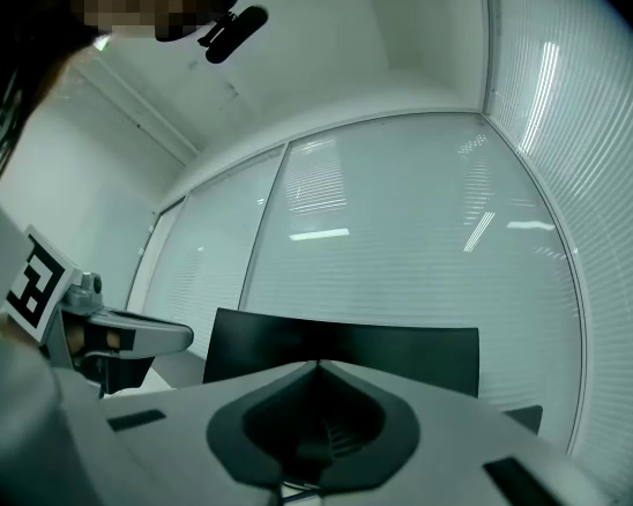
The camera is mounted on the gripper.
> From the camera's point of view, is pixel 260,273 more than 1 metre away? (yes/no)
no
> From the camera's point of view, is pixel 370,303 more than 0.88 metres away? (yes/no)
no
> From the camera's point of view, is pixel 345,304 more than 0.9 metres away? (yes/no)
no
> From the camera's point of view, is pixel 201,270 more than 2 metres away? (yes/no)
no
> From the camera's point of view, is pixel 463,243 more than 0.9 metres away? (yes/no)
no
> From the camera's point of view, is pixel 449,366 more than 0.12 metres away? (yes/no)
yes
